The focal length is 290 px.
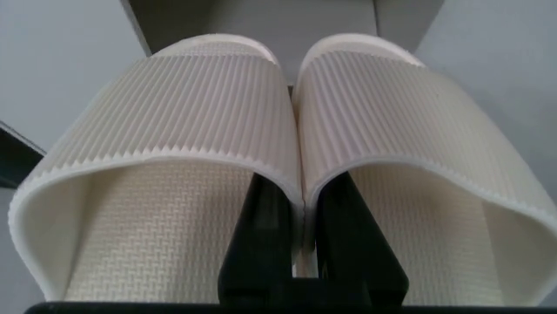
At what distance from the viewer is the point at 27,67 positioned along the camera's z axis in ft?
0.906

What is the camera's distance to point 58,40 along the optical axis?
0.250 m

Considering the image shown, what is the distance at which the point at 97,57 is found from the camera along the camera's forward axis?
10.45 inches

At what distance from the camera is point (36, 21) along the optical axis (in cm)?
23.3

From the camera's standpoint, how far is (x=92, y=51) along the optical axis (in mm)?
259

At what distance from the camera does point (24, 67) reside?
27.6 centimetres

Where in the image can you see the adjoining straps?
[260, 131]
